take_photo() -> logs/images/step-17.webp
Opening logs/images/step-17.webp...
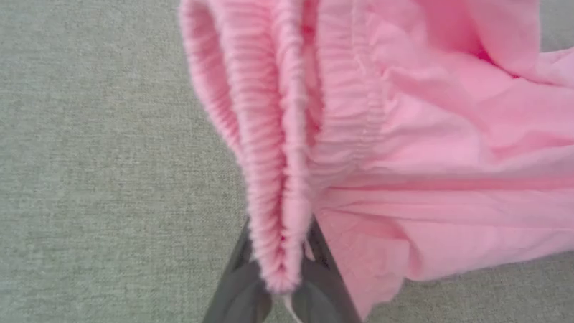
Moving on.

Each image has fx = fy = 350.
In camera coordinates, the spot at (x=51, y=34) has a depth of 19.0 centimetres.
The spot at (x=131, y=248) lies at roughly 13.6 centimetres from the camera.
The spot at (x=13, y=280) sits 12.3 centimetres from the camera.
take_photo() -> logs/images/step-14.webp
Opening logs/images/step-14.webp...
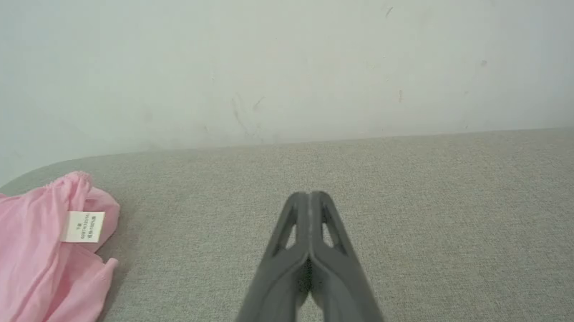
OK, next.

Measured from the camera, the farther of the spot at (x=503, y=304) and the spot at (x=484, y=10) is the spot at (x=484, y=10).
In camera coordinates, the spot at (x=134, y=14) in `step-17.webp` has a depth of 21.0 centimetres.
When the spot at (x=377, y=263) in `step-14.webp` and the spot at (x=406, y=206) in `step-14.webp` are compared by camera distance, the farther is the spot at (x=406, y=206) in `step-14.webp`.
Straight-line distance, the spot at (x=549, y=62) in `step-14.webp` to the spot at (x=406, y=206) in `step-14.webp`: 41.3 centimetres.
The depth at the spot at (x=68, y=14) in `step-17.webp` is 20.0 centimetres.
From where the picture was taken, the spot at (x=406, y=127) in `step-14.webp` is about 58.8 centimetres away.
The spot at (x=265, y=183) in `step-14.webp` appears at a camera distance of 36.9 centimetres.
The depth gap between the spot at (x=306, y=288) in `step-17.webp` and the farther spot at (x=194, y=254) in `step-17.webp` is 6.7 centimetres.
